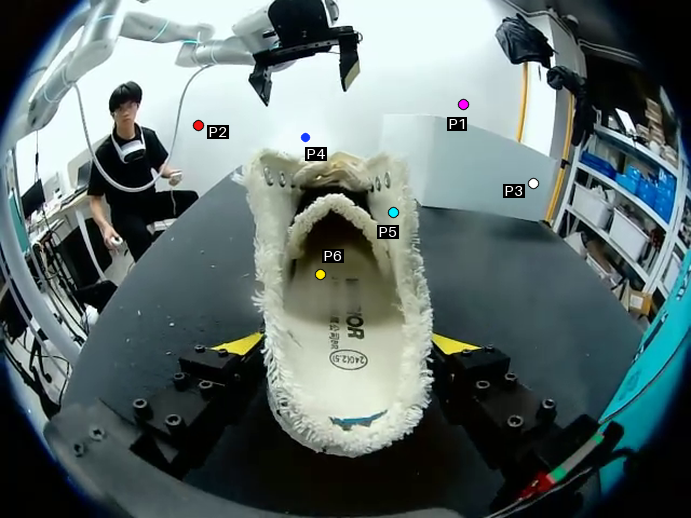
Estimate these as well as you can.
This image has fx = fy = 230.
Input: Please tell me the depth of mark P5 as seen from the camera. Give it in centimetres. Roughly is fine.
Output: 11cm
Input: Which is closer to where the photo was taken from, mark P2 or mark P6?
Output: mark P6
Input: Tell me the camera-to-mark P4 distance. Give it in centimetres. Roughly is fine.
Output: 135cm
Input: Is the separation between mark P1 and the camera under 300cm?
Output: yes
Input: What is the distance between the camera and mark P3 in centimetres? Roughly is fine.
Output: 30cm
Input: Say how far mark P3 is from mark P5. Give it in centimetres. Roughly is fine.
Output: 39cm
